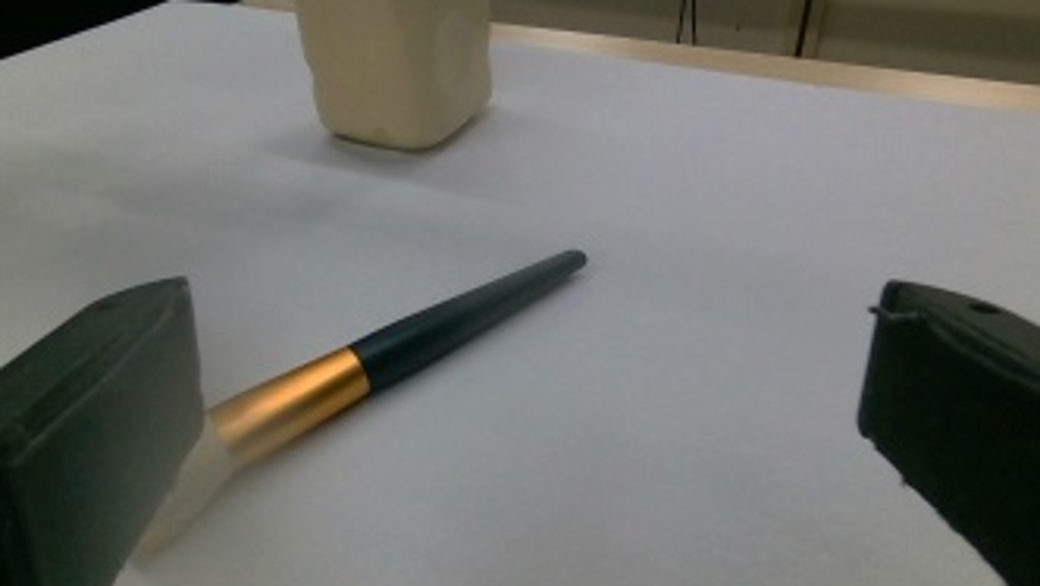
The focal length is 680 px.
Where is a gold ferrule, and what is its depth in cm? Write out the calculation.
Pixel: (280, 408)
Opposite edges: (223, 439), (361, 370)
Size in pixels = √((361 - 223)² + (439 - 370)²) = 154 px
Real size ≈ 4.4 cm
Distance from the camera = focal length · real size / size in pixels = 680 · 4.4 / 154 = 19.4 cm
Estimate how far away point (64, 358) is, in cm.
6.7
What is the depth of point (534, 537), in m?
0.18
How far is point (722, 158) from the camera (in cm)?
33.2
